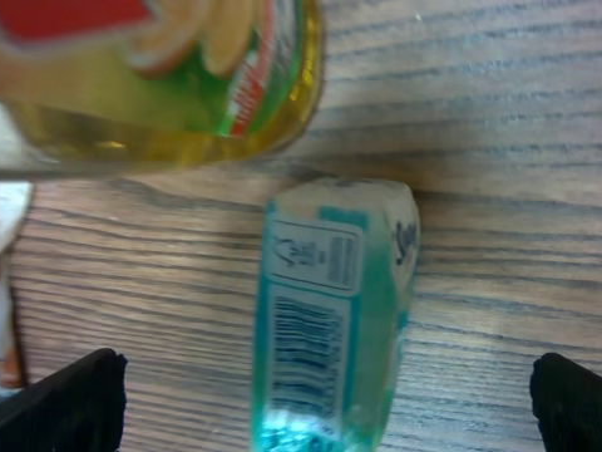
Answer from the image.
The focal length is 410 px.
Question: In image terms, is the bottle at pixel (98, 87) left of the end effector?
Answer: yep

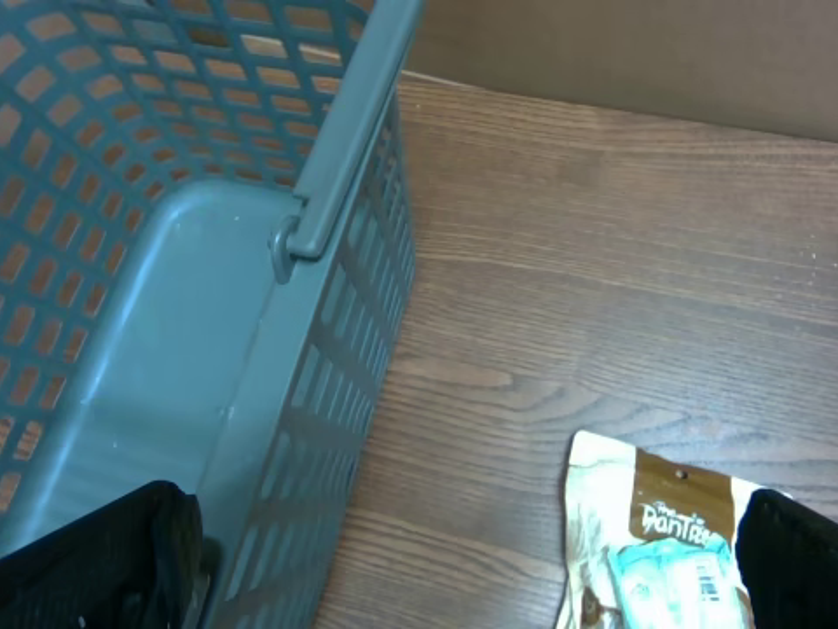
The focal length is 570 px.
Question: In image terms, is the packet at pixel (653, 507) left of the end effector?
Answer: nope

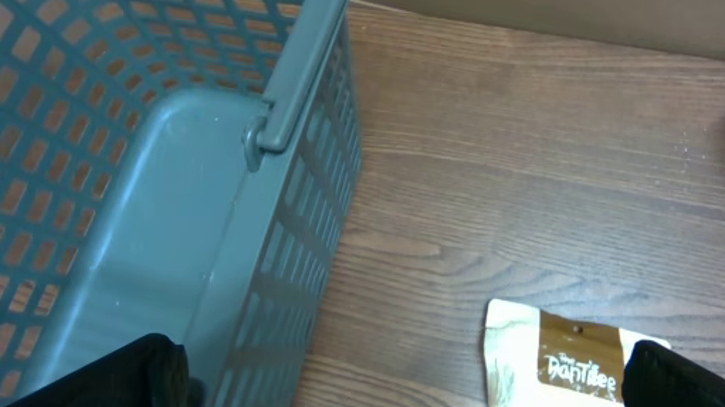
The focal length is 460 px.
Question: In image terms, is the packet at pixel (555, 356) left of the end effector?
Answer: nope

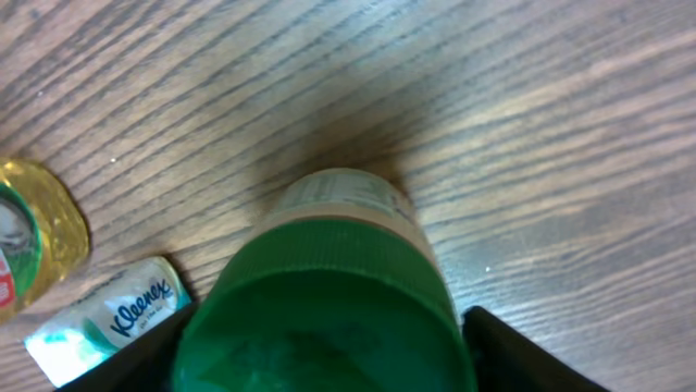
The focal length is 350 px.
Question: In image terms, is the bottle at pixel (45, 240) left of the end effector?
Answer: yep

